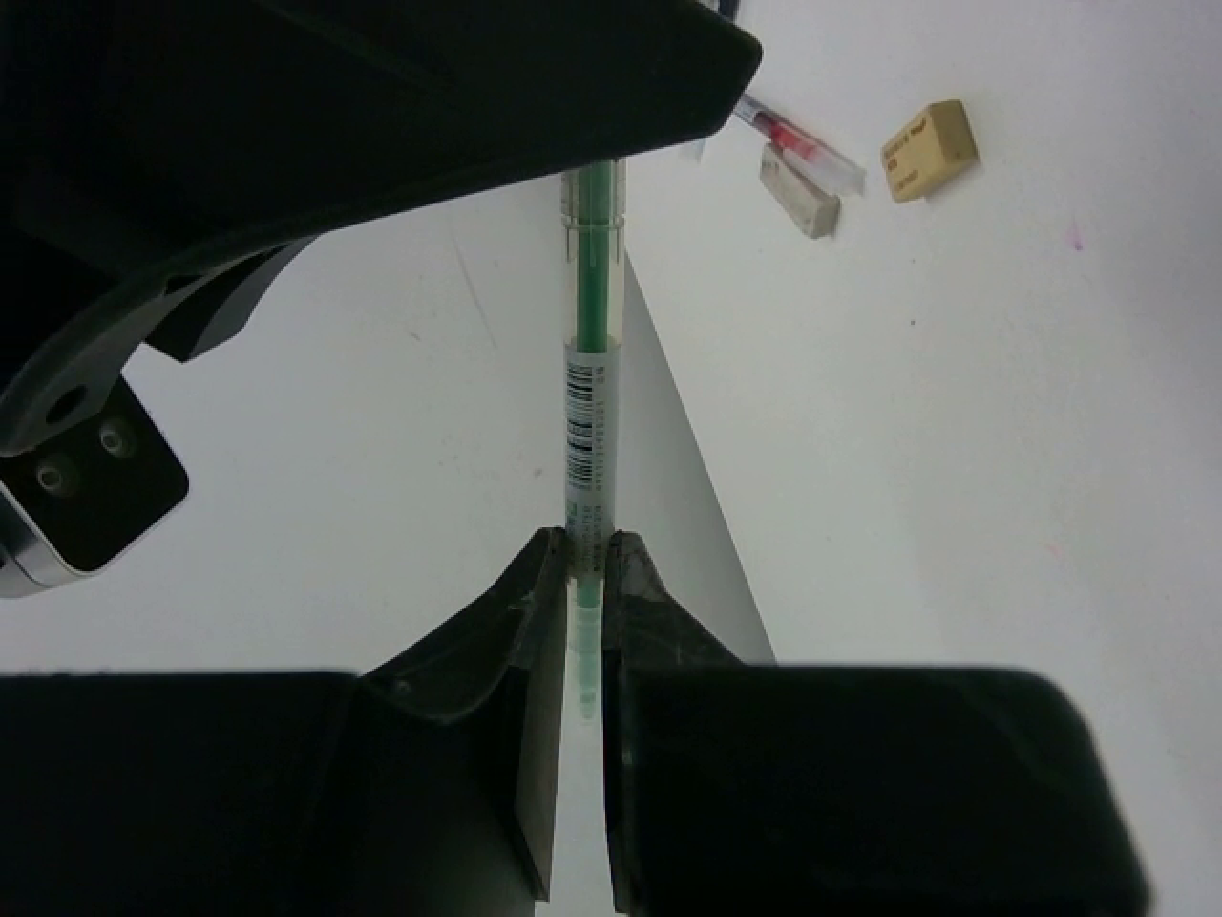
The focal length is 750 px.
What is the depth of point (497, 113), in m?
0.089
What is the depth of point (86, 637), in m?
0.628
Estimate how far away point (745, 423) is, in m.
0.518
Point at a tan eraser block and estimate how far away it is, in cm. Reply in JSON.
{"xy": [930, 151], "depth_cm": 24.9}
